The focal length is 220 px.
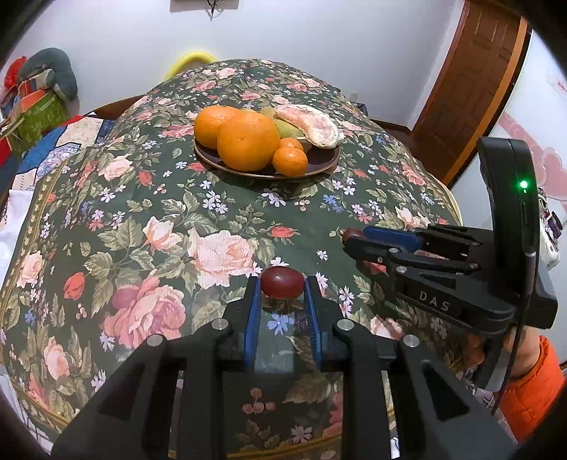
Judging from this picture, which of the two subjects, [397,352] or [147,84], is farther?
[147,84]

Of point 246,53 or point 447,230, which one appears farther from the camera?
point 246,53

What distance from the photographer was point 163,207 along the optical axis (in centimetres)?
18.0

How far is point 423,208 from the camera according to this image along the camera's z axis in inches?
11.12

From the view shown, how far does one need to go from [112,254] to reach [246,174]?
14.4 centimetres

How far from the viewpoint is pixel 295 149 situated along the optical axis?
0.197 m

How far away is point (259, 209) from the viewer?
20.7 cm

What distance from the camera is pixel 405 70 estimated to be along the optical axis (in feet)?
4.468

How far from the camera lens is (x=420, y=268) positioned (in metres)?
0.118

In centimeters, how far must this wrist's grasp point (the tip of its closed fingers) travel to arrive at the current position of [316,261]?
5.1

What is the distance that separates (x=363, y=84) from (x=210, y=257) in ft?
6.356

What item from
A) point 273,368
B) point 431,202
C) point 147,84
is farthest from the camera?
point 147,84

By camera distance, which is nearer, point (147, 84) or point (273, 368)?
point (273, 368)

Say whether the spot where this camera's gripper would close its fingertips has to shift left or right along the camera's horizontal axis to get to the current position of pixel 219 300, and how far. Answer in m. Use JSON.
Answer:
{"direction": "left", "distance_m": 0.044}

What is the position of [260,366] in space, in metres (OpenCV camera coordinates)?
(-0.014, 0.084, 0.114)

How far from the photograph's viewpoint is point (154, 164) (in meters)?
0.211

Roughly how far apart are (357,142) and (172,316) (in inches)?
13.91

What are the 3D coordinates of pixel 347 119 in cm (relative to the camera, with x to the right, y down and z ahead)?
(14.0, -24.2, 42.6)

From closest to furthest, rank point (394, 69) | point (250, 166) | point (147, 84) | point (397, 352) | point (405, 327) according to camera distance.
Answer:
point (397, 352), point (405, 327), point (250, 166), point (147, 84), point (394, 69)

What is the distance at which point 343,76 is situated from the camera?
136.4 centimetres

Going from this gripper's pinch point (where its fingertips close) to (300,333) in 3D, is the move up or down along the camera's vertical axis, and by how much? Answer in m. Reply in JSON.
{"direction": "down", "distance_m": 0.035}

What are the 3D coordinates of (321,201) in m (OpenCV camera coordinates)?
(0.039, -0.028, 0.224)

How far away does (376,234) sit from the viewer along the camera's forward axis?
18.6cm

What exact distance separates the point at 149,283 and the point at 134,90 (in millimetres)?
1531

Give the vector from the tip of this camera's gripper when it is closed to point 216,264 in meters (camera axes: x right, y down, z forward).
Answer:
(-0.050, -0.007, 0.025)

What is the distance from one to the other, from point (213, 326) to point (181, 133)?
0.961ft

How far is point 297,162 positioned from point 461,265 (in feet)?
0.523
